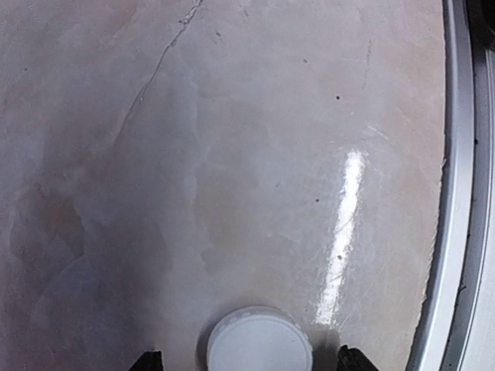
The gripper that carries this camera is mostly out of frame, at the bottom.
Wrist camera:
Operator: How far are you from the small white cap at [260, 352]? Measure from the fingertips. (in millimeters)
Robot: About 13 mm
